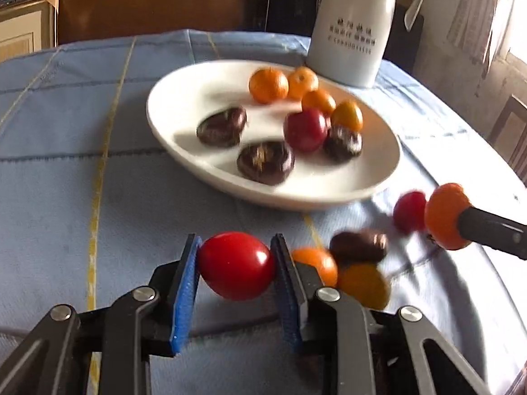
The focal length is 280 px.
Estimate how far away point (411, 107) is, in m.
0.423
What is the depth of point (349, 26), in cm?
38.0
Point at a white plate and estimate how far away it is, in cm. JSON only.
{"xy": [194, 92], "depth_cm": 30.5}
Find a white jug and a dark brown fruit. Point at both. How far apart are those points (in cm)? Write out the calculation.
White jug: pixel (350, 34), depth: about 38.7 cm
Dark brown fruit: pixel (267, 163), depth: about 20.6 cm
Gap in the image plane: about 27.7 cm
Depth gap = 38.7 - 20.6 = 18.1 cm
Total distance = sqrt(gap in the image plane^2 + depth gap^2) = sqrt(27.7^2 + 18.1^2) = 33.1 cm
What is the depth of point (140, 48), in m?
0.451
